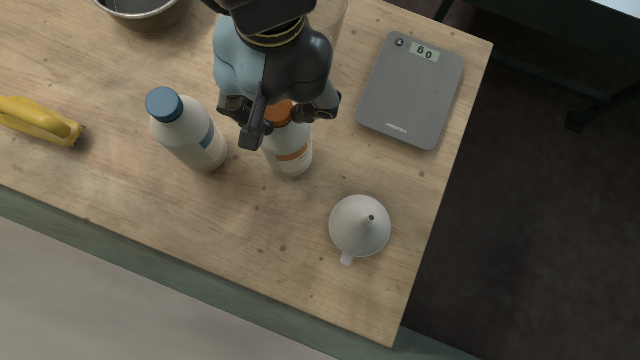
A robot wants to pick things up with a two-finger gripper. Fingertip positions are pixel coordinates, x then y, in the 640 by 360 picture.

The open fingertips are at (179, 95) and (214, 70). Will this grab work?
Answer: No

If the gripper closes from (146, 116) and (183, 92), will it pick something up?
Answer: Yes

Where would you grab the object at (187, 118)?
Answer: [[147, 121], [180, 90]]

